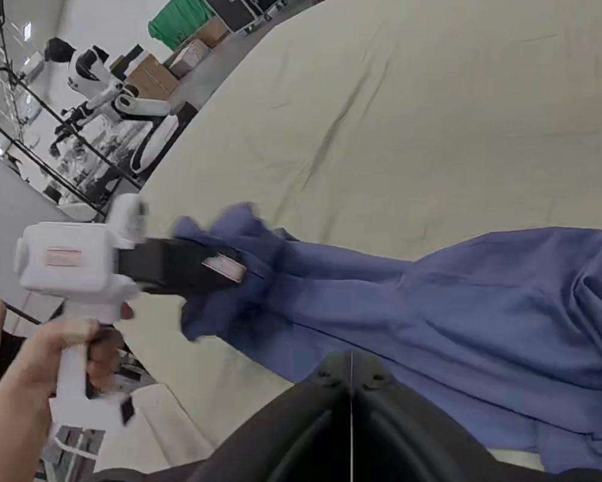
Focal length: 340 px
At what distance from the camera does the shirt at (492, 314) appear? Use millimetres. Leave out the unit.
231

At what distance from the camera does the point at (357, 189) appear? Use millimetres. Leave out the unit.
456

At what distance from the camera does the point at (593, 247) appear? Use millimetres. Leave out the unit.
190

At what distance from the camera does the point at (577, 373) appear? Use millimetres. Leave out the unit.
172

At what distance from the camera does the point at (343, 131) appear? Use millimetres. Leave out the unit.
558

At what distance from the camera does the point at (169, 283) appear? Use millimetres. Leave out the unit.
289

